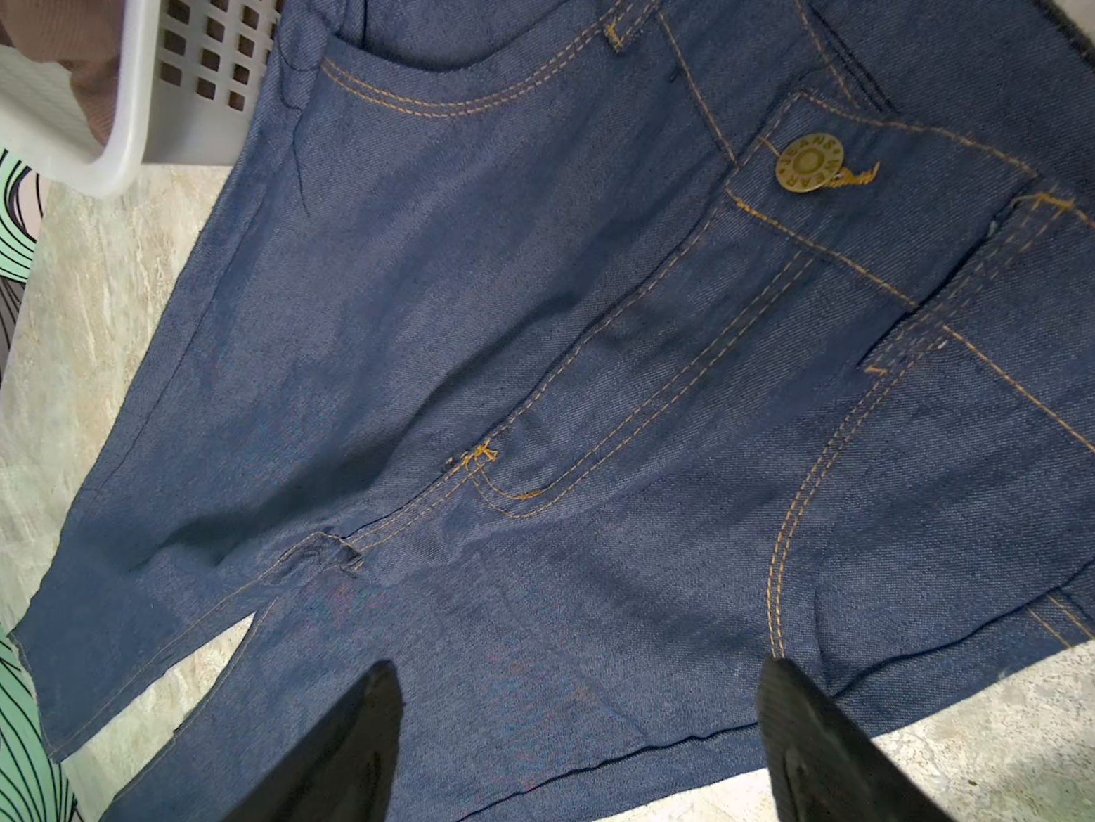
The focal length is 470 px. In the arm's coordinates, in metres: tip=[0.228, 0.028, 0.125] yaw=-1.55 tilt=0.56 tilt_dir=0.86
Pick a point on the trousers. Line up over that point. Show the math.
Trousers: pixel (575, 420)
Going straight down, the gripper lands at: (688, 518)
Error right in the image ≈ -0.044 m
Error up in the image ≈ 0.040 m
Image right, in the arm's axes = (cos(yaw), sin(yaw)) = (cos(-1.55), sin(-1.55)) = (0.021, -1.000)
Image up, in the arm's axes = (-sin(yaw), cos(yaw)) = (1.000, 0.021)
Move = error right * image right + error up * image up = -0.044 * (0.021, -1.000) + 0.040 * (1.000, 0.021) = (0.039, 0.045) m
Target = tip + move = (0.228, 0.028) + (0.039, 0.045) = (0.267, 0.073) m
Length of the move = sqrt(0.039^2 + 0.045^2) = 0.060 m
Lined up to begin with (within 0.02 m)? 0.060 >= 0.02, so no
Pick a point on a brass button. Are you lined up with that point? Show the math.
Brass button: pixel (810, 162)
Going straight down, the gripper lands at: (688, 518)
Error right in the image ≈ 0.040 m
Error up in the image ≈ 0.126 m
Image right, in the arm's axes = (cos(yaw), sin(yaw)) = (cos(-1.55), sin(-1.55)) = (0.021, -1.000)
Image up, in the arm's axes = (-sin(yaw), cos(yaw)) = (1.000, 0.021)
Move = error right * image right + error up * image up = 0.040 * (0.021, -1.000) + 0.126 * (1.000, 0.021) = (0.127, -0.037) m
Target = tip + move = (0.228, 0.028) + (0.127, -0.037) = (0.355, -0.009) m
Length of the move = sqrt(0.127^2 + (-0.037)^2) = 0.132 m
Lined up (within 0.02 m)? 0.132 >= 0.02, so no
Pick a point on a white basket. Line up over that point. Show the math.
White basket: pixel (196, 45)
Going straight down, the gripper lands at: (688, 518)
Error right in the image ≈ -0.184 m
Error up in the image ≈ 0.179 m
Image right, in the arm's axes = (cos(yaw), sin(yaw)) = (cos(-1.55), sin(-1.55)) = (0.021, -1.000)
Image up, in the arm's axes = (-sin(yaw), cos(yaw)) = (1.000, 0.021)
Move = error right * image right + error up * image up = -0.184 * (0.021, -1.000) + 0.179 * (1.000, 0.021) = (0.175, 0.188) m
Target = tip + move = (0.228, 0.028) + (0.175, 0.188) = (0.403, 0.216) m
Length of the move = sqrt(0.175^2 + 0.188^2) = 0.257 m
Lined up to begin with (within 0.02 m)? 0.257 >= 0.02, so no
